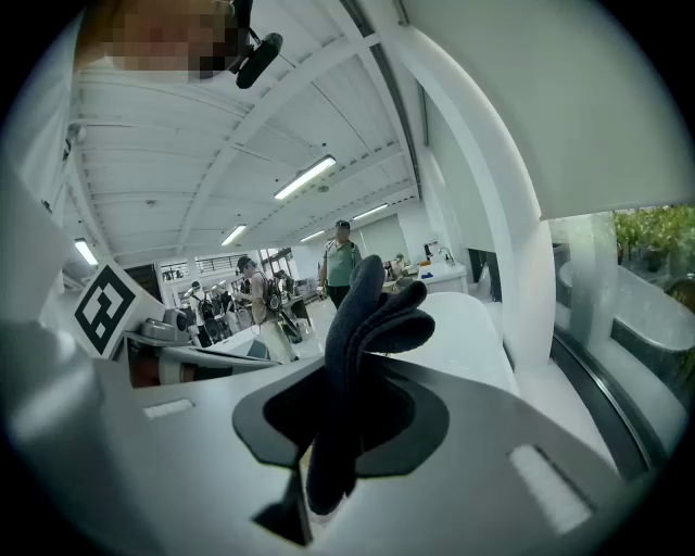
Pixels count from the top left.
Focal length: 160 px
Looking at this photo, would you say the spot at (451, 295) is nearer to the camera than the spot at (210, 200)? -> yep
The spot at (326, 174) closer than the spot at (459, 290)? -> nope
Work out how far the spot at (261, 185) is from the camera's viewpoint. Use meters. A rough figure will do. -> 2.4
Tell me the distance from the viewpoint to the spot at (321, 179). Use meters. A rough figure will do. -> 2.9
Is distance camera to the spot at (215, 181) smaller than 1 meter? -> nope
Quick check: how far is the spot at (215, 181) from the spot at (326, 174) in meters? A rough figure will do. -> 1.9
Say how far the spot at (210, 200) is from the spot at (261, 185). Use meters. A rough figure will do. -> 1.0
